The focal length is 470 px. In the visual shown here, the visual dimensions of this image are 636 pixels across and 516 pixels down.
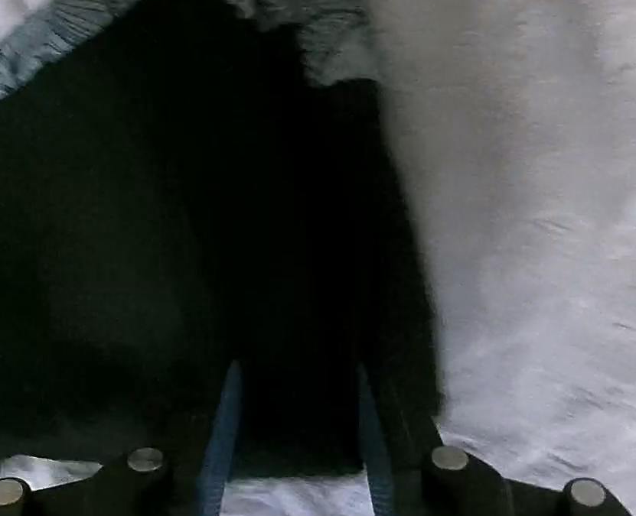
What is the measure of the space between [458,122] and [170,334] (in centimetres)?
12.8

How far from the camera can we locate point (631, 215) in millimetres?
135

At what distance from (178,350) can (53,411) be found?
0.271 ft

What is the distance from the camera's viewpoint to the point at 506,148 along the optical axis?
151mm

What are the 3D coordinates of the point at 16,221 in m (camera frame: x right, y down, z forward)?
(-0.142, -0.017, 0.189)

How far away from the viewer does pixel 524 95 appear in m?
0.15

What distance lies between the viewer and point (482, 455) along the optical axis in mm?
152

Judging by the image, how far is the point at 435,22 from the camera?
0.16 metres

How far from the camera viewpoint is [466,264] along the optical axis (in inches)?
6.11

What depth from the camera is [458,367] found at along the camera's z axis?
0.510 ft

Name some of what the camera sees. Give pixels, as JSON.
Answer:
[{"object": "waistband", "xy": [92, 7]}]

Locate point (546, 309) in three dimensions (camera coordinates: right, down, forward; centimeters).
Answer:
(7.8, 1.8, 14.5)

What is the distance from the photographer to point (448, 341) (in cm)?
15.6

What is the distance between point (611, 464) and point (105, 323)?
0.20 m

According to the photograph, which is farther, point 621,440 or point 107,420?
point 107,420

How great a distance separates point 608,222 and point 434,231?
6.3 centimetres
